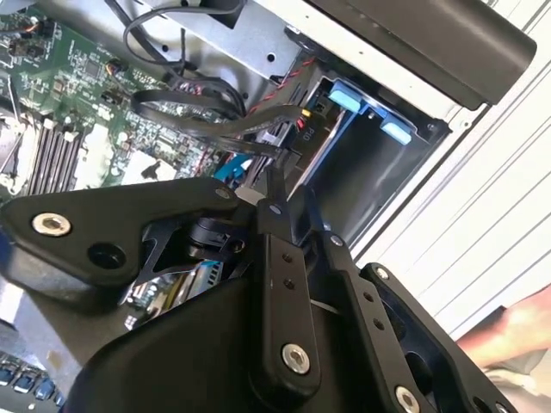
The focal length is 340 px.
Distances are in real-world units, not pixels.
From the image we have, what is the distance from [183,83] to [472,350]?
2.017 feet

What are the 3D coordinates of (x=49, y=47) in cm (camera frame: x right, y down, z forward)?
(-20.2, -14.1, 30.2)

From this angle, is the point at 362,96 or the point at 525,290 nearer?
the point at 362,96

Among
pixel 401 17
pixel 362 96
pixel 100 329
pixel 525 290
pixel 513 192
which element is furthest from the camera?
pixel 525 290

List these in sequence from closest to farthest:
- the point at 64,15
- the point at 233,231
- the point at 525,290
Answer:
the point at 233,231 < the point at 64,15 < the point at 525,290

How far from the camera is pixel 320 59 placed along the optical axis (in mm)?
182

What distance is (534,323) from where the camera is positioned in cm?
52.5

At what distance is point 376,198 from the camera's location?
21.2 cm

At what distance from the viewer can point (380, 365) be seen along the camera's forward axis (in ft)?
0.237

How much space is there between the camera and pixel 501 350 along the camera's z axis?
0.551 meters

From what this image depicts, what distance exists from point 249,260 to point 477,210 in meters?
0.336

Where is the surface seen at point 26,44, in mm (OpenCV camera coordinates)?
(-221, -143, 301)

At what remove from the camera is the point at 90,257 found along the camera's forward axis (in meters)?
0.070

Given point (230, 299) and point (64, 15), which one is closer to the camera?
point (230, 299)

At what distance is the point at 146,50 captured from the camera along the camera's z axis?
0.301m

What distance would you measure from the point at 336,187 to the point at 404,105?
0.119 m

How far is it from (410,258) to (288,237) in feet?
1.067

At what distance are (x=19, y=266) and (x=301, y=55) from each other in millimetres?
194

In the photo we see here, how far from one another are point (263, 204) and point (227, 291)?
1.75 inches

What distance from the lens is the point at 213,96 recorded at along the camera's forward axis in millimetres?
313

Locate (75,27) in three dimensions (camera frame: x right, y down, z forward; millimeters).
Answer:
(-177, -159, 301)

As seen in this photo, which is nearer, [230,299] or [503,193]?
[230,299]

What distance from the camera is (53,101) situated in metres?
0.323
